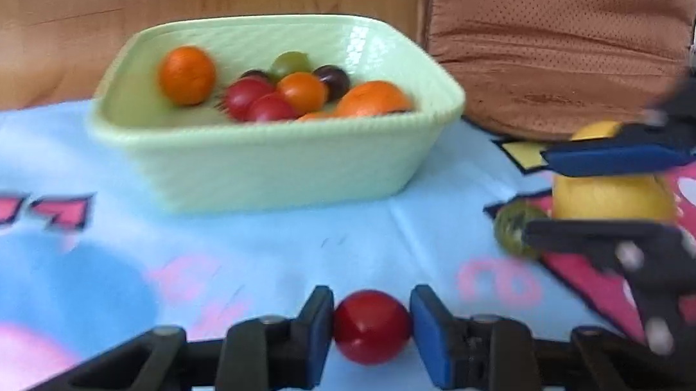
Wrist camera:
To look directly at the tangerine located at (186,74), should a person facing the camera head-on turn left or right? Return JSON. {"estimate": "right"}
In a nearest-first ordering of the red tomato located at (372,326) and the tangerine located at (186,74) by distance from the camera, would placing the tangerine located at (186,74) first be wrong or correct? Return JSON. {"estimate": "wrong"}
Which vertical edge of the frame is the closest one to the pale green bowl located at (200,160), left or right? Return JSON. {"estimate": "left"}
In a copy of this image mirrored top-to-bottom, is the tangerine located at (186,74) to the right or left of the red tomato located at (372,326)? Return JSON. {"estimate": "left"}
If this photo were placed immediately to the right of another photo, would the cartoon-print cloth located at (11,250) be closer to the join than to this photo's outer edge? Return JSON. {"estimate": "yes"}
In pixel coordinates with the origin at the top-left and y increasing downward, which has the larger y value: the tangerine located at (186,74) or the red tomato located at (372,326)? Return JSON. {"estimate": "the red tomato"}
